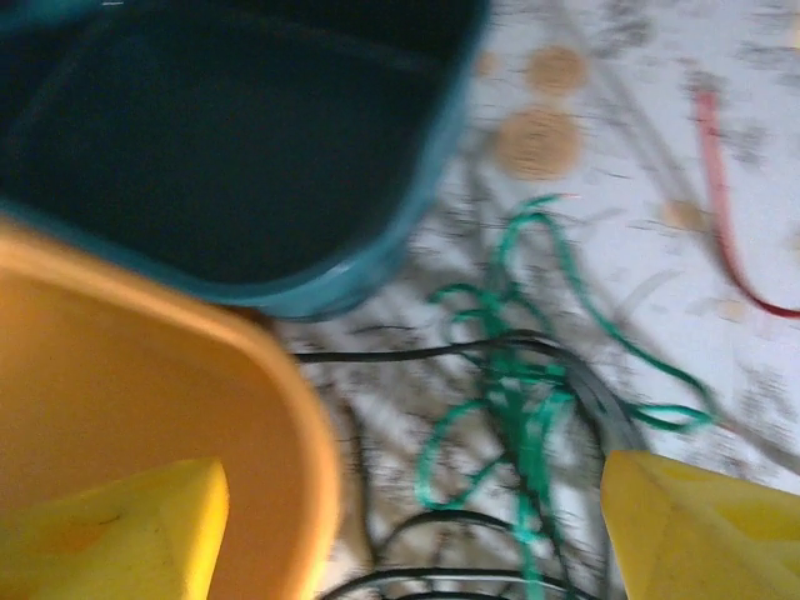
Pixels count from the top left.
Vertical direction in the photo, the orange bin seen at 129,378 to the teal bin seen at 243,150: up.
The direction the teal bin seen at 243,150 must move sideways to be horizontally centred in the image is right.
In the image, the sideways direction toward the orange bin seen at 129,378 for the gripper is left.
